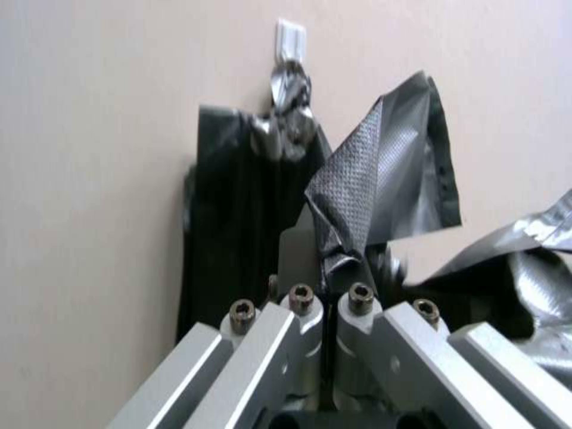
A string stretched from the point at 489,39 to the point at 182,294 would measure 65 cm.
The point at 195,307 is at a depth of 32 cm.
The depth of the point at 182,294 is 31 cm.
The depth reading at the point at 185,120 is 38 cm.
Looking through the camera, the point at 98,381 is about 35 cm away.
